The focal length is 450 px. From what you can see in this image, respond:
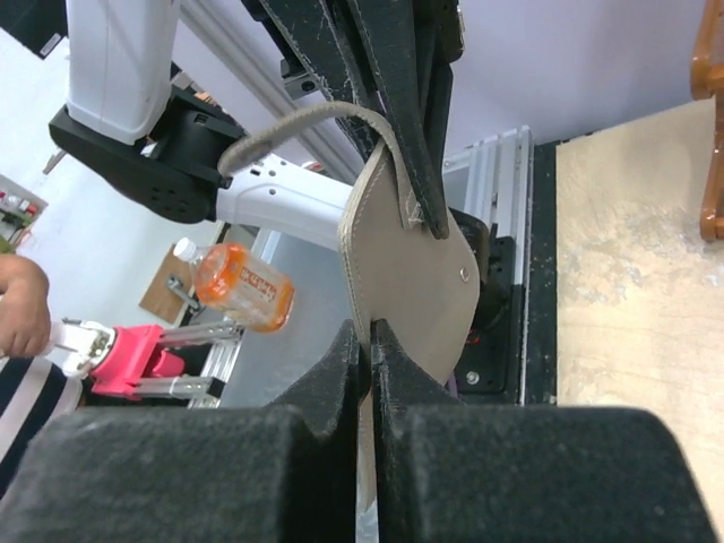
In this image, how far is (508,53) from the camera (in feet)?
1.818

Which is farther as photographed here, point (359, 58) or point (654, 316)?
point (654, 316)

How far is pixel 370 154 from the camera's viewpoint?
152 mm

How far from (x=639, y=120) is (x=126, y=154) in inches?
22.35

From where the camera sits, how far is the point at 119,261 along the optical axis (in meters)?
2.533

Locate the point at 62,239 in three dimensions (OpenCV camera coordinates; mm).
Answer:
(-1632, -203, 2337)

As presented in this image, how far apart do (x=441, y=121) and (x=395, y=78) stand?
0.151 feet

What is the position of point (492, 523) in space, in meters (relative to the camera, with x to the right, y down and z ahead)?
(0.008, 0.016, 0.029)

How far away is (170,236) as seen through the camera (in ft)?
9.050

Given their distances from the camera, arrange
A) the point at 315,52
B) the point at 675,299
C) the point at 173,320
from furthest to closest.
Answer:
the point at 173,320, the point at 675,299, the point at 315,52

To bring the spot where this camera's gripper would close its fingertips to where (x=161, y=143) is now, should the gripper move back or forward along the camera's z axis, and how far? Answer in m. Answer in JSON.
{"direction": "forward", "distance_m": 0.203}

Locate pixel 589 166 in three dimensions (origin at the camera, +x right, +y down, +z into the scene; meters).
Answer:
(0.275, -0.138, 0.549)

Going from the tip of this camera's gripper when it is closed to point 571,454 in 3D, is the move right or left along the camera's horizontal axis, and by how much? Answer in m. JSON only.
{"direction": "right", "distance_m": 0.016}

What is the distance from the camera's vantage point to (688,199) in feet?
1.484

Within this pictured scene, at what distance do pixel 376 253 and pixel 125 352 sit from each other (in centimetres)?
94.4

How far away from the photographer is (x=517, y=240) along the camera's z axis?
556mm

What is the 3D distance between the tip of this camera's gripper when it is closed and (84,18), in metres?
0.258

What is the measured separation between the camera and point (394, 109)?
14.0 cm

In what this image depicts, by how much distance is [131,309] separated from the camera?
2.558 metres

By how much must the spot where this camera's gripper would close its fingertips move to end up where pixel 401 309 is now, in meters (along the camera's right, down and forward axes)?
(0.012, -0.004, 0.010)

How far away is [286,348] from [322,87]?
1.990 ft

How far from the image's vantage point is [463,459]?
0.032 m

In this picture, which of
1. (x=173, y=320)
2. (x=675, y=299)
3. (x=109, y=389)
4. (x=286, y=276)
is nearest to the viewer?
(x=675, y=299)

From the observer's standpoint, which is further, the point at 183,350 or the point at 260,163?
the point at 183,350

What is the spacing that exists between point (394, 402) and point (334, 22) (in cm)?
11.5

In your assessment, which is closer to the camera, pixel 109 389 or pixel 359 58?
pixel 359 58

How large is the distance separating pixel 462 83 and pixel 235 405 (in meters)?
0.595
